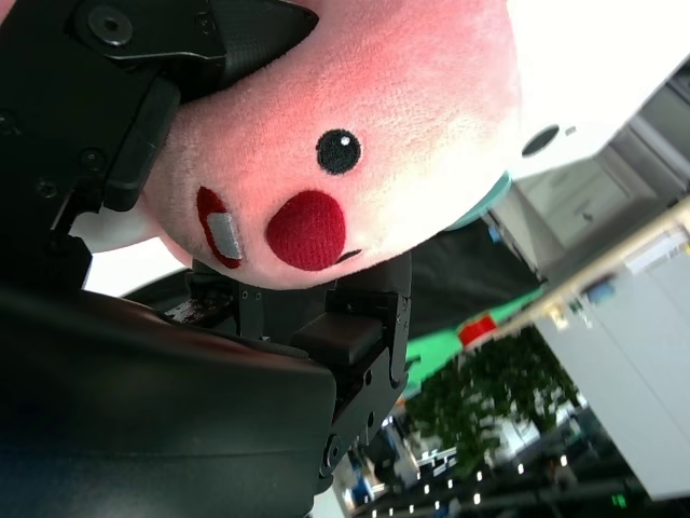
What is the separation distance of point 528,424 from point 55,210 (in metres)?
5.139

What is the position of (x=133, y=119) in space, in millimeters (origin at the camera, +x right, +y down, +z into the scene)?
(-34, -22, 66)

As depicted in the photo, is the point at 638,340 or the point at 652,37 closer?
the point at 652,37

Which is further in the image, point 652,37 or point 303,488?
point 652,37

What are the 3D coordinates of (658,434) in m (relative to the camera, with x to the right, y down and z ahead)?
(1.465, 0.814, 1.985)

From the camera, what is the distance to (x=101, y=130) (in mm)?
64

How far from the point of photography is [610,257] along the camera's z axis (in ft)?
5.547

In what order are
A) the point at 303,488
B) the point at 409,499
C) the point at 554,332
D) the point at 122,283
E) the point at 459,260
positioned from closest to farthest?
the point at 303,488 → the point at 122,283 → the point at 459,260 → the point at 554,332 → the point at 409,499

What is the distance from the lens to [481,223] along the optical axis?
103.5cm

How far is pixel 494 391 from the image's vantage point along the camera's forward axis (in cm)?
445.0

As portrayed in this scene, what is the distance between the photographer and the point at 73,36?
61 millimetres

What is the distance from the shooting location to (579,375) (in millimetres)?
2256

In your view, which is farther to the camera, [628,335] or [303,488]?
[628,335]

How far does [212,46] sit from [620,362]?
242.7cm

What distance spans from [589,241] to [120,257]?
6.213 ft

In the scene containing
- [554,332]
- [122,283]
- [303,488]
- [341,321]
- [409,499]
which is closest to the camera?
[303,488]

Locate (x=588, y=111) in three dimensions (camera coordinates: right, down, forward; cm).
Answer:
(30.9, -19.4, 54.3)

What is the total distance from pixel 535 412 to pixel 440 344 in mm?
4118

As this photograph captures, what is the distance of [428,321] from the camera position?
89.1 centimetres

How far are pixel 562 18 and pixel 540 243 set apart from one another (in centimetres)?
175.1

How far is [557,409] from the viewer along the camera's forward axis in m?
4.391

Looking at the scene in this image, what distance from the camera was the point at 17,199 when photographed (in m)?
0.060

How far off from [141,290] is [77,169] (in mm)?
408
